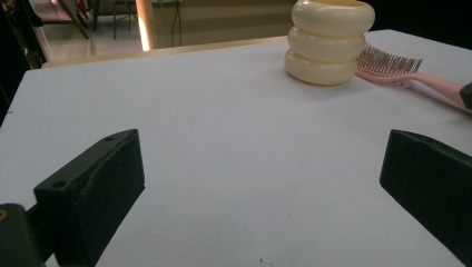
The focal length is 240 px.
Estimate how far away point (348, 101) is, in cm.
31.0
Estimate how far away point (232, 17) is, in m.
1.564
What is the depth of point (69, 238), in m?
0.059
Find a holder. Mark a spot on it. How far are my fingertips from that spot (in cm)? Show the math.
Where the fingertips would meet: pixel (257, 137), depth ≈ 11.2 cm
Holder: pixel (325, 41), depth ≈ 29.9 cm
Forward = object depth - fingertip depth = 29.9 - 11.2 = 18.7 cm
Right of the fingertips ≈ 10.1 cm
Down from the fingertips ≈ -11.6 cm
Straight-line distance = √(forward² + right² + down²) = √(18.7² + 10.1² + (-11.6)²) = 24.2 cm
